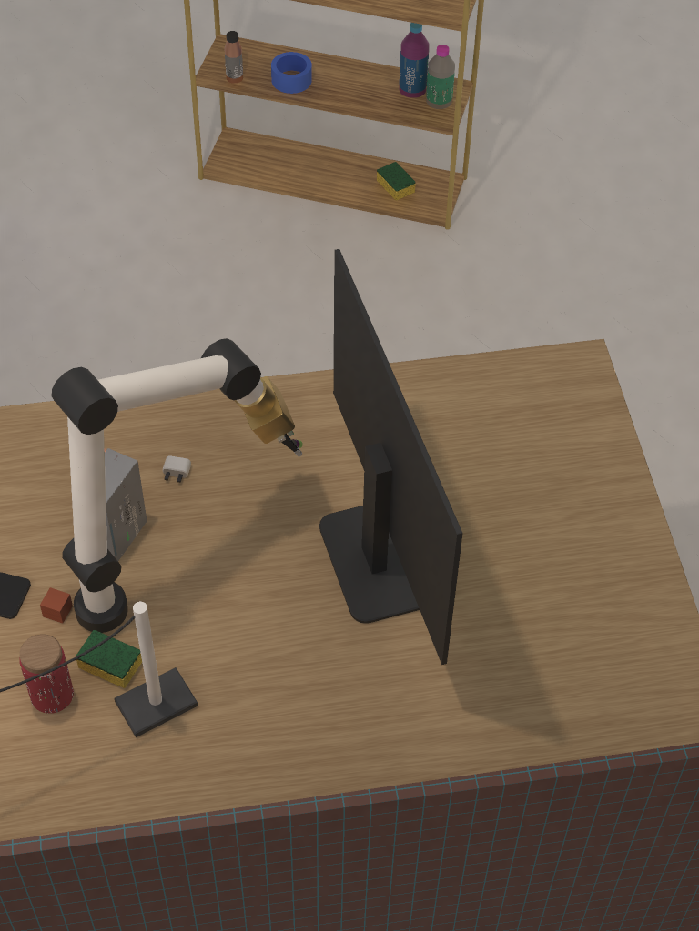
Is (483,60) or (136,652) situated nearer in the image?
(136,652)

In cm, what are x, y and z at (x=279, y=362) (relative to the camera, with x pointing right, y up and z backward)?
(-16.8, 25.0, -383.6)

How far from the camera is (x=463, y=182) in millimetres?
4231

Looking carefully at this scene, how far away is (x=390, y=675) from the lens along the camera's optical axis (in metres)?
2.47

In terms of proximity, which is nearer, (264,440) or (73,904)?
(73,904)

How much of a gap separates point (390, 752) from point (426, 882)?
227 millimetres

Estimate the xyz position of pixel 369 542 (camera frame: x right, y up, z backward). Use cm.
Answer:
(3.3, -12.3, -253.1)

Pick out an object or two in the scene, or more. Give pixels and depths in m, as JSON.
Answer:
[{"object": "charger", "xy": [177, 467], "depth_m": 2.689}, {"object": "jar", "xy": [52, 685], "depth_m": 2.358}]

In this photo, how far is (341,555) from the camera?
259.9 centimetres

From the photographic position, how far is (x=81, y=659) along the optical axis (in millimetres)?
2445

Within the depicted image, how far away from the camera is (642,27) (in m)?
4.64

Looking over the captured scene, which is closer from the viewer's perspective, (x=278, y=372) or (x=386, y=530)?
(x=386, y=530)

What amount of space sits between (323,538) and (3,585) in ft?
1.72

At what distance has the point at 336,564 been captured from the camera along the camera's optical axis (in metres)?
2.59

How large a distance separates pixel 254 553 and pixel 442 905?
650mm

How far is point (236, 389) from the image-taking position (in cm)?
233.4

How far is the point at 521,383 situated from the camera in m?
2.84

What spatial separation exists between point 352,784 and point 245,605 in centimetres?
35.6
